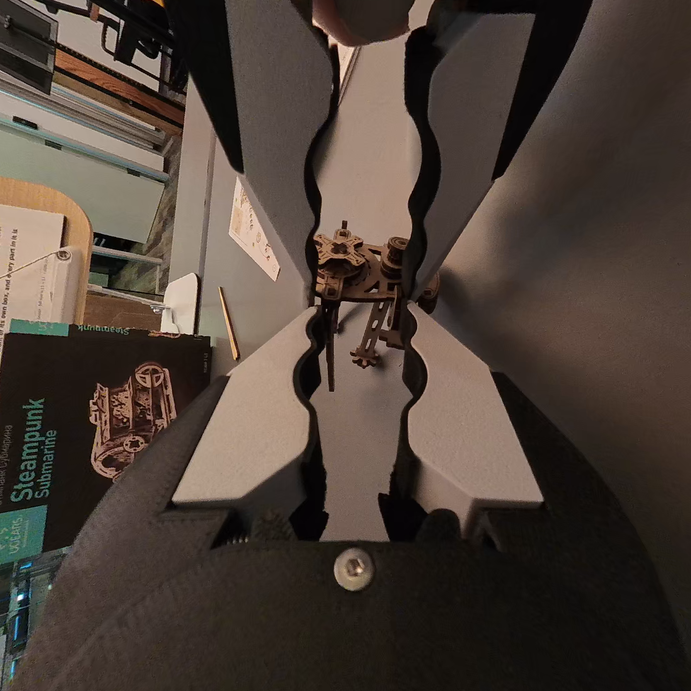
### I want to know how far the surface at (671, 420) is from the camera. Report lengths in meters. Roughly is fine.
Close to 0.10 meters.

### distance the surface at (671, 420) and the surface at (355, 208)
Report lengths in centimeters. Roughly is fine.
Close to 20 centimeters.

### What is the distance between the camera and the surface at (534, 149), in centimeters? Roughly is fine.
The surface at (534, 149) sits about 14 centimeters away.

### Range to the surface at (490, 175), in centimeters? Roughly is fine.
About 10 centimeters.

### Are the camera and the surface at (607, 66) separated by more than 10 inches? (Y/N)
N

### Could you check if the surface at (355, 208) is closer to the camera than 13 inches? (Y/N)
Y

